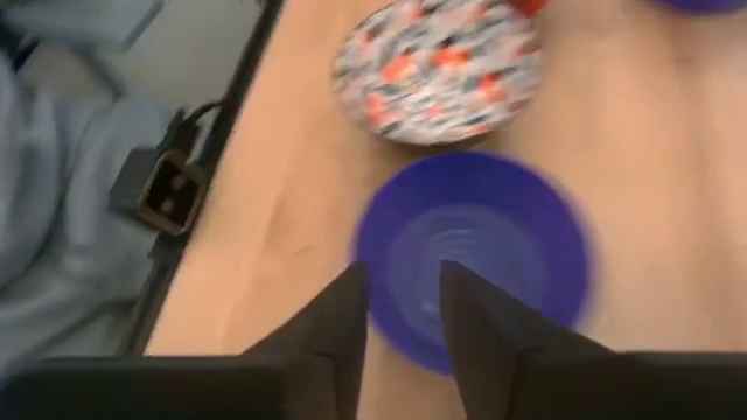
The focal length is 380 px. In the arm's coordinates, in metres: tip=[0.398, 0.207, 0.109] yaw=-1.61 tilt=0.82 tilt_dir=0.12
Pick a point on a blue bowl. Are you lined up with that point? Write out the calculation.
Blue bowl: pixel (468, 210)
Where the gripper would land if lowered vertically: (424, 334)
Gap right in the image ~ 0.033 m
Gap up in the image ~ 0.075 m
Image right, in the arm's axes = (cos(yaw), sin(yaw)) = (cos(-1.61), sin(-1.61)) = (-0.039, -0.999)
Image up, in the arm's axes = (-sin(yaw), cos(yaw)) = (0.999, -0.039)
Move = gap right * image right + gap up * image up = 0.033 * (-0.039, -0.999) + 0.075 * (0.999, -0.039) = (0.074, -0.036) m
New position = tip + move = (0.398, 0.207) + (0.074, -0.036) = (0.472, 0.171) m
Length of the move = sqrt(0.074**2 + (-0.036)**2) = 0.082 m
Lined up (within 0.02 m)? 0.082 >= 0.02, so no
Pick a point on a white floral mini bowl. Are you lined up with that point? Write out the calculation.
White floral mini bowl: pixel (437, 75)
Where the gripper would land if lowered vertically: (424, 334)
Gap right in the image ~ 0.021 m
Gap up in the image ~ 0.179 m
Image right, in the arm's axes = (cos(yaw), sin(yaw)) = (cos(-1.61), sin(-1.61)) = (-0.039, -0.999)
Image up, in the arm's axes = (-sin(yaw), cos(yaw)) = (0.999, -0.039)
Move = gap right * image right + gap up * image up = 0.021 * (-0.039, -0.999) + 0.179 * (0.999, -0.039) = (0.178, -0.028) m
New position = tip + move = (0.398, 0.207) + (0.178, -0.028) = (0.576, 0.179) m
Length of the move = sqrt(0.178**2 + (-0.028)**2) = 0.180 m
Lined up (within 0.02 m)? 0.180 >= 0.02, so no
